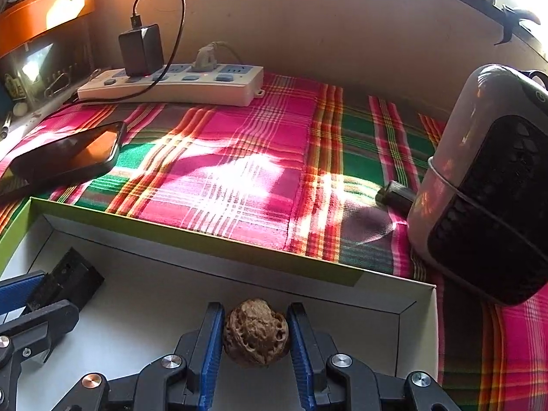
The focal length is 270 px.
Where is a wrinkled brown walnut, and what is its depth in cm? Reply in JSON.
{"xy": [256, 333], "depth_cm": 9.9}
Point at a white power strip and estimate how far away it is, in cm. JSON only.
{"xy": [172, 85], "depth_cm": 24.9}
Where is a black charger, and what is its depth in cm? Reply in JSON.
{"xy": [141, 50], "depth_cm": 23.7}
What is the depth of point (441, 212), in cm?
11.4
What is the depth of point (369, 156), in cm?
21.4
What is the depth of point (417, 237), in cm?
13.7
